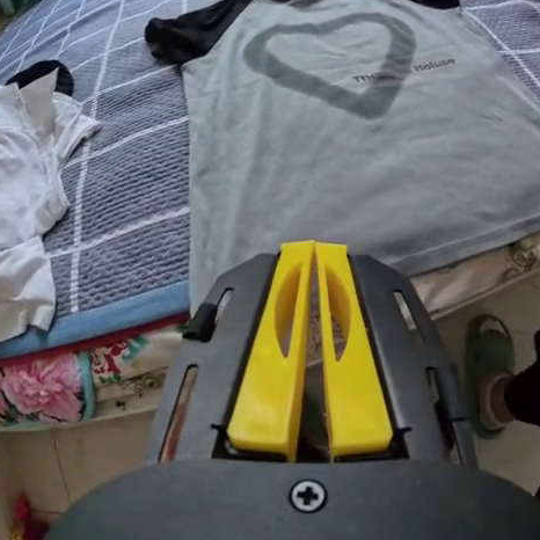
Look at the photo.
how far away is pixel (x=48, y=242) from pixel (x=135, y=27)
Use millimeters. Just the number. -> 657
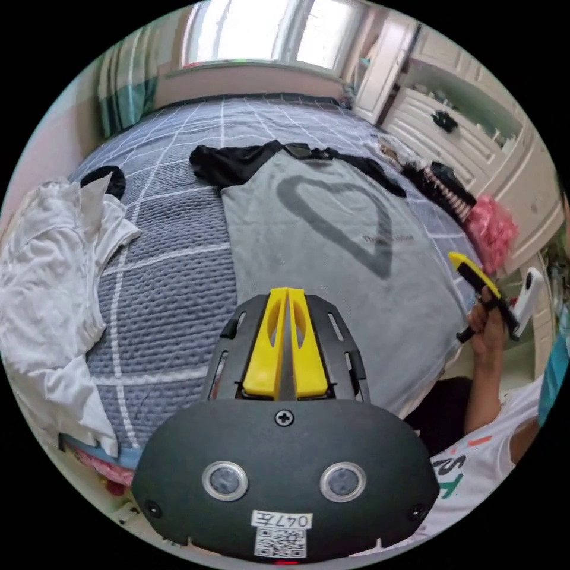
how far away is pixel (x=213, y=326) from pixel (x=291, y=200)
Use millimeters. Just the number. -> 310
